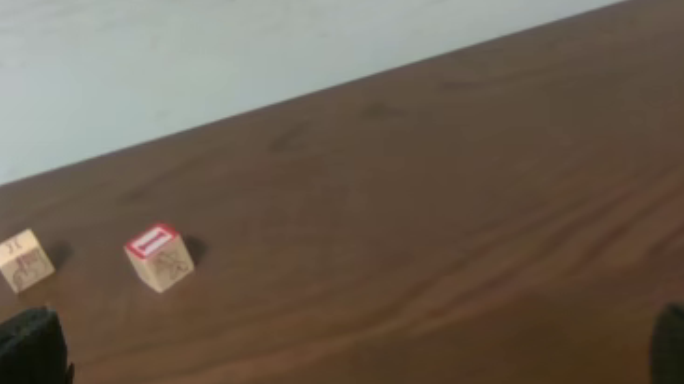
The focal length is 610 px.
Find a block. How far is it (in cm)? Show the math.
Location: (157, 252)
Edges: (145, 234), (176, 280)
Size in the image = √((176 - 145)² + (280 - 234)²) = 55 px
True size ≈ 3.8 cm
Depth = focal length · true size / size in the image = 610 · 3.8 / 55 = 42.1 cm
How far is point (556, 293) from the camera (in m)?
0.327
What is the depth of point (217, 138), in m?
0.591
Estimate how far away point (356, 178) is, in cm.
47.4
